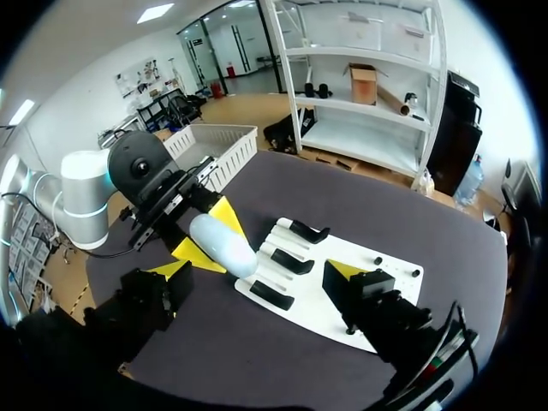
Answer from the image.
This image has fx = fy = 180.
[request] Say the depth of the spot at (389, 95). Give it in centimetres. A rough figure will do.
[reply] Depth: 95 cm.
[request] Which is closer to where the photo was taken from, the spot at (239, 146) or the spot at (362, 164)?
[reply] The nearer one is the spot at (239, 146).
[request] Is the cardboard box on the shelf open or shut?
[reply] The cardboard box looks open, with a flap sticking out at the top.
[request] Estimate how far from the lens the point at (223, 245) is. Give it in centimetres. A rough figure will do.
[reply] 11 cm.
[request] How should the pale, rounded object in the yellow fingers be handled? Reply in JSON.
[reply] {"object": "pale rounded object", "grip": "gentle but firm, from both sides", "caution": "its smooth surface may slip"}
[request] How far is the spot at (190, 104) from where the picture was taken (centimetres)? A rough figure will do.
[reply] The camera is 226 cm from the spot at (190, 104).
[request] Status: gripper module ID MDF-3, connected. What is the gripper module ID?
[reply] The gripper module ID is MDF-3.
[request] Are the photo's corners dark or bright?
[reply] The corners are dark, as in a fisheye view.
